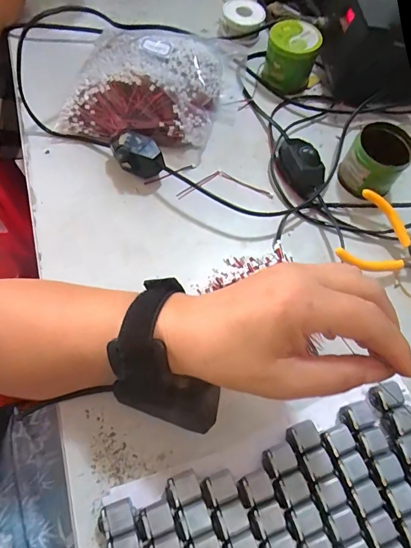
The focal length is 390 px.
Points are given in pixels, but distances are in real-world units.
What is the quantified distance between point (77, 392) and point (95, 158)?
0.236 metres

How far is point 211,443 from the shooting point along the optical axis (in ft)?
0.976

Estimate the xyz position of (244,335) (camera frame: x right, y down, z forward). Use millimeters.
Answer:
(19, 31, 194)

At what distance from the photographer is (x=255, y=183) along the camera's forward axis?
1.320ft

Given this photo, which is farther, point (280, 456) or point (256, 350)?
point (280, 456)

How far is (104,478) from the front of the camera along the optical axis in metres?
0.281

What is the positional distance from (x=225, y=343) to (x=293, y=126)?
0.315 m

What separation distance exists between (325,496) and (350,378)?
0.415 ft

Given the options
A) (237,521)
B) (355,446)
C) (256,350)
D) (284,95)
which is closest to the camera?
(256,350)

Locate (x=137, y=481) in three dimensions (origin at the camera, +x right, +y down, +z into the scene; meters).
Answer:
(-0.048, 0.148, 0.280)

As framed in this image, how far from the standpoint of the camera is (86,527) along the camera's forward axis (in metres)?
0.267

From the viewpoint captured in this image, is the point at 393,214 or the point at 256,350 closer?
the point at 256,350

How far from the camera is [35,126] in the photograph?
1.358 feet

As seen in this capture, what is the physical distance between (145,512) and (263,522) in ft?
0.261

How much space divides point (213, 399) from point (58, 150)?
0.299m

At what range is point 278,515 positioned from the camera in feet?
0.877

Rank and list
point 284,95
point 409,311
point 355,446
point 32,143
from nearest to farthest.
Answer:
point 355,446 < point 409,311 < point 32,143 < point 284,95

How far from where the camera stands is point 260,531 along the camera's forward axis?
26.3cm

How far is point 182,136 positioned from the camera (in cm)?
40.3

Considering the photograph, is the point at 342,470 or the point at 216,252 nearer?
the point at 342,470

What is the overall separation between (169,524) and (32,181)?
320 mm

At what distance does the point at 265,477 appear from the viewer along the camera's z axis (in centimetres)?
27.8

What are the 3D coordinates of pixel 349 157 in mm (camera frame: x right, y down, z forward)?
(146, -118, 397)
